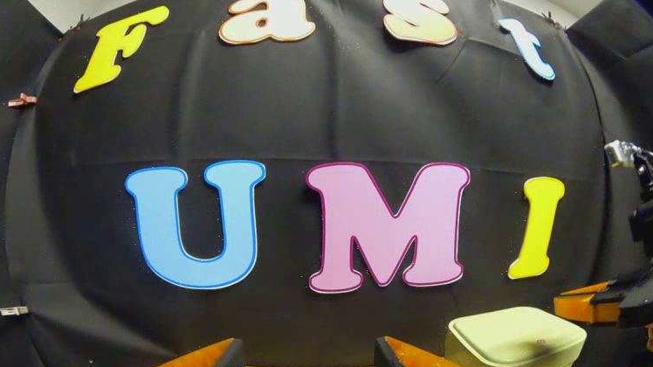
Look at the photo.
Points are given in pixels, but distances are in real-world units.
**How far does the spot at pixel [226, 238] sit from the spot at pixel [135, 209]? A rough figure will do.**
approx. 23 cm

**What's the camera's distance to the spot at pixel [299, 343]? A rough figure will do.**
approx. 56 cm

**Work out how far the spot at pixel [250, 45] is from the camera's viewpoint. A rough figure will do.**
approx. 59 cm

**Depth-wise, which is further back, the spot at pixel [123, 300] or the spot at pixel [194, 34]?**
the spot at pixel [194, 34]

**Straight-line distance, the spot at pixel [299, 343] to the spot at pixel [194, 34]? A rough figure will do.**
approx. 94 cm

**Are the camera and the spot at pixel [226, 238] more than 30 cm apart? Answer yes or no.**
yes

